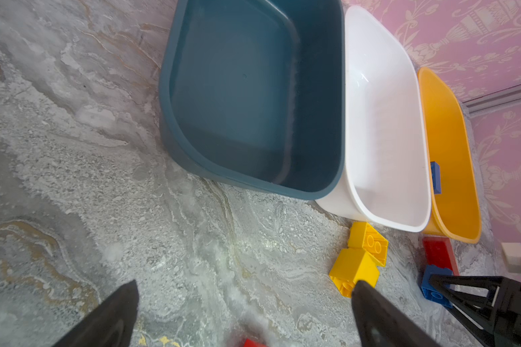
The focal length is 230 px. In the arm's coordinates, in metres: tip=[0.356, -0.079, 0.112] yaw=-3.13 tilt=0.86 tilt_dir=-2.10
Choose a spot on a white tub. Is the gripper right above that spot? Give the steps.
White tub: at (380, 192)
Spot straight below the gripper: (177, 261)
Gap right in the image: about 0.279 m
Gap up in the image: about 0.067 m
Image right, in the arm's axes = (cos(yaw), sin(yaw)) = (cos(-3.13), sin(-3.13)) = (-1.000, -0.012)
Image up, in the arm's axes = (-sin(yaw), cos(yaw)) = (0.012, -1.000)
Move = gap right * image right + gap up * image up = 0.279 * (-1.000, -0.012) + 0.067 * (0.012, -1.000) = (-0.278, -0.070) m
Goal = tip + move = (0.356, -0.079) + (-0.278, -0.070) = (0.078, -0.149) m
Length of the move = sqrt((-0.278)^2 + (-0.070)^2) = 0.287 m
Lined up (within 0.02 m)? 0.287 >= 0.02, so no
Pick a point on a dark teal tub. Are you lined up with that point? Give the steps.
Dark teal tub: at (251, 87)
Spot straight below the gripper: (177, 261)
Gap right in the image: about 0.067 m
Gap up in the image: about 0.161 m
Image right, in the arm's axes = (cos(yaw), sin(yaw)) = (cos(-3.13), sin(-3.13)) = (-1.000, -0.012)
Image up, in the arm's axes = (-sin(yaw), cos(yaw)) = (0.012, -1.000)
Move = gap right * image right + gap up * image up = 0.067 * (-1.000, -0.012) + 0.161 * (0.012, -1.000) = (-0.065, -0.162) m
Goal = tip + move = (0.356, -0.079) + (-0.065, -0.162) = (0.291, -0.241) m
Length of the move = sqrt((-0.065)^2 + (-0.162)^2) = 0.175 m
Lined up (within 0.02 m)? 0.175 >= 0.02, so no
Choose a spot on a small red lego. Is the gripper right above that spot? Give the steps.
Small red lego: at (440, 256)
Spot straight below the gripper: (177, 261)
Gap right in the image: about 0.418 m
Gap up in the image: about -0.023 m, after correcting for the viewing angle (in raw pixels, the point is above the landing spot)
Image right, in the arm's axes = (cos(yaw), sin(yaw)) = (cos(-3.13), sin(-3.13)) = (-1.000, -0.012)
Image up, in the arm's axes = (-sin(yaw), cos(yaw)) = (0.012, -1.000)
Move = gap right * image right + gap up * image up = 0.418 * (-1.000, -0.012) + (-0.023) * (0.012, -1.000) = (-0.418, 0.018) m
Goal = tip + move = (0.356, -0.079) + (-0.418, 0.018) = (-0.062, -0.061) m
Length of the move = sqrt((-0.418)^2 + 0.018^2) = 0.418 m
Lined up (within 0.02 m)? 0.418 >= 0.02, so no
